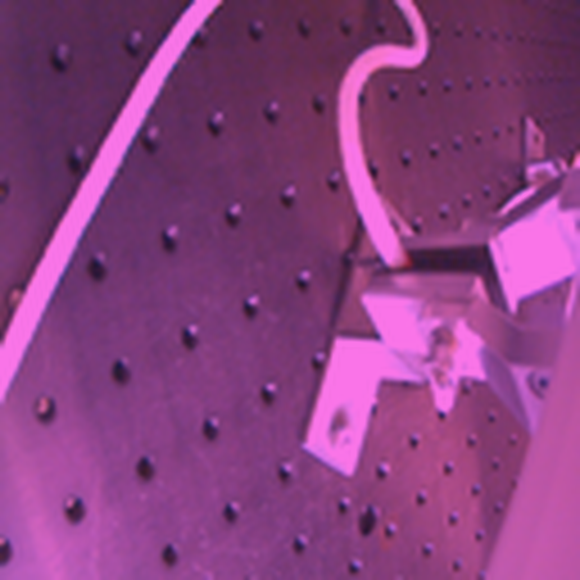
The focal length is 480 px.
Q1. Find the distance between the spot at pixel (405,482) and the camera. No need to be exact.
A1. about 8 inches

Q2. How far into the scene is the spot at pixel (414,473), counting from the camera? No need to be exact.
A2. about 8 inches

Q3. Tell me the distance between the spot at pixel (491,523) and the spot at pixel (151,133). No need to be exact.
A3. about 10 inches

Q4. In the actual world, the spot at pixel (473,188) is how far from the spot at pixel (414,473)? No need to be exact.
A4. about 5 inches

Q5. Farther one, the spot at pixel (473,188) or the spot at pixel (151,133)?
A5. the spot at pixel (473,188)

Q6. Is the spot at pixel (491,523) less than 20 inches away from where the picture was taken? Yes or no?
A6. yes

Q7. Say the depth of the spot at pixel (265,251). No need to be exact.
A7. about 6 inches

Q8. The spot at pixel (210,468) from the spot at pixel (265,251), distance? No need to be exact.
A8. about 2 inches

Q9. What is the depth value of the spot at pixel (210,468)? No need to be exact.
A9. about 6 inches

